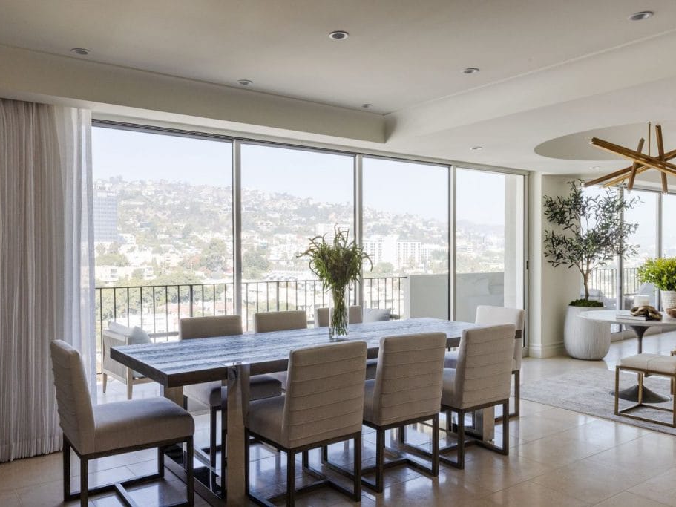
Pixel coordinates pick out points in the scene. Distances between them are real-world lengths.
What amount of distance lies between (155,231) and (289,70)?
1.85m

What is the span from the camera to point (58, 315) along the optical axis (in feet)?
14.0

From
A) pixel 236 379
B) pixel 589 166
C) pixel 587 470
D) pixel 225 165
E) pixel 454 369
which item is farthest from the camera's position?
pixel 589 166

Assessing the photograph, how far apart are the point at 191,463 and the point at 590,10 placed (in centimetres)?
321

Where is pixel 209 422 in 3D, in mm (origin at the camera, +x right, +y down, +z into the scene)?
(-1087, 1426, 5033)

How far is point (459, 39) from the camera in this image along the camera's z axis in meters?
3.62

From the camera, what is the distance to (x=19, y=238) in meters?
4.09

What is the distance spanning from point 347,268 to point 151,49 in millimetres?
1905

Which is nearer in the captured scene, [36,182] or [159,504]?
[159,504]

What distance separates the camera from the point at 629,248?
8453 millimetres

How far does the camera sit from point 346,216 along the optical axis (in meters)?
6.30

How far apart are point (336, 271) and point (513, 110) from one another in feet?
5.96

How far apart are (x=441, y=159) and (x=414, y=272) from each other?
1.36 m

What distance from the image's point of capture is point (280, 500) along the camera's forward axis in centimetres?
340

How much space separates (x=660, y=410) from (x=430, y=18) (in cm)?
398

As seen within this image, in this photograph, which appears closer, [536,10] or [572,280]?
[536,10]

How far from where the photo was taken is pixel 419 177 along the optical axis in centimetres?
690

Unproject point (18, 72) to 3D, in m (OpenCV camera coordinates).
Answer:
(-2.04, -1.16, 3.78)

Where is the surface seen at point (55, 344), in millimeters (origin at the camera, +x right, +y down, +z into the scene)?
(-1491, 481, 3120)

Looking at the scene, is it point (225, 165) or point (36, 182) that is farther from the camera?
point (225, 165)

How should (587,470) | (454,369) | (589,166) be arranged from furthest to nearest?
(589,166) > (454,369) > (587,470)

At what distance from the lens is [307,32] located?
351 cm

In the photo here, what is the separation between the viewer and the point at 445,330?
177 inches
